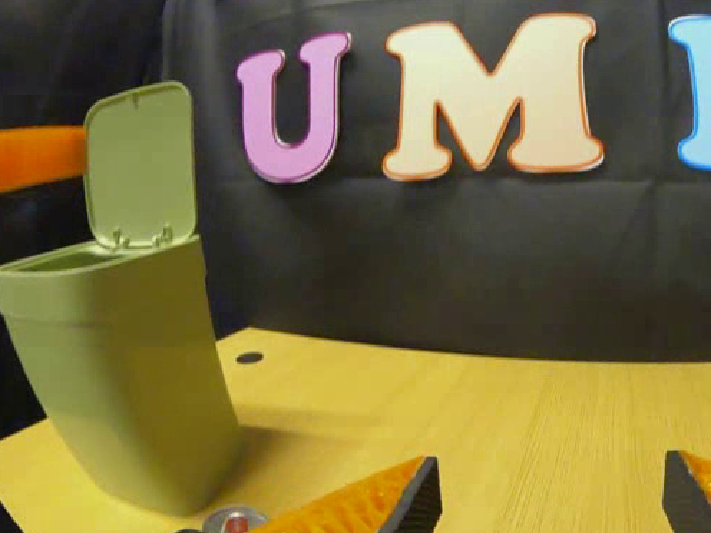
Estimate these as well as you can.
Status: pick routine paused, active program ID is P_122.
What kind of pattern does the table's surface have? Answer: A wood grain pattern
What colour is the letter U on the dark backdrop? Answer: Purple-pink
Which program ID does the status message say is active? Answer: P_122
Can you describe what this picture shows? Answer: A green bin with its lid open stands on a light wooden table in front of a black backdrop with colourful letters, with orange gripper fingers at the edges.
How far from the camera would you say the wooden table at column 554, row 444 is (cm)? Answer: roughly 47.1 centimeters
